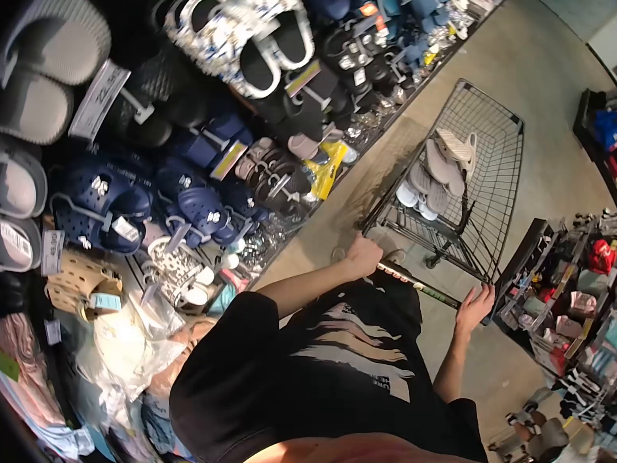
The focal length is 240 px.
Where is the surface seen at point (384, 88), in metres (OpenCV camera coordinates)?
(0.337, -0.666, 0.949)

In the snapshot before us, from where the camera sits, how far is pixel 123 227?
1.472 ft

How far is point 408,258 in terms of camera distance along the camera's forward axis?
1440 mm

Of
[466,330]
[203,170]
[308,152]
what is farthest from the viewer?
[308,152]

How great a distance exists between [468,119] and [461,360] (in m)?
1.08

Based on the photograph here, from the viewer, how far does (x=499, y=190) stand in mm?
758

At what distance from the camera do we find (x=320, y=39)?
0.53m

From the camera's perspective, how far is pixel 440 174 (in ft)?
2.94

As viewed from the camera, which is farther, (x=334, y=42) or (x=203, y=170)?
(x=203, y=170)

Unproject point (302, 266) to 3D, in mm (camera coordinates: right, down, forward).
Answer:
(-38, 231, 1585)

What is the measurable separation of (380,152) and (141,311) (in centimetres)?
151.6

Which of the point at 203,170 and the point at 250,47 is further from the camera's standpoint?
the point at 203,170

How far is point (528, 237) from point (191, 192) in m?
2.17

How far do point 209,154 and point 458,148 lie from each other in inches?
37.59

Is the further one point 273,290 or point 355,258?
point 355,258

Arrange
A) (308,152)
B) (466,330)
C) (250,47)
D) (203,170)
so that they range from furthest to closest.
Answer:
(308,152)
(203,170)
(466,330)
(250,47)

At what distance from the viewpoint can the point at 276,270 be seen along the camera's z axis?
1.69 meters

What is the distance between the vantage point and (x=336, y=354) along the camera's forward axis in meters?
0.29

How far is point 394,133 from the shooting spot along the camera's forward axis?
146.9cm

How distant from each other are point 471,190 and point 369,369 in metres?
1.11

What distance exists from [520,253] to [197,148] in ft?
6.59

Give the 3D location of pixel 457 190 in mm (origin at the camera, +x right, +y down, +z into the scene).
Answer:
(665, -182, 930)

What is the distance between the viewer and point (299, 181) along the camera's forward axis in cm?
105.4
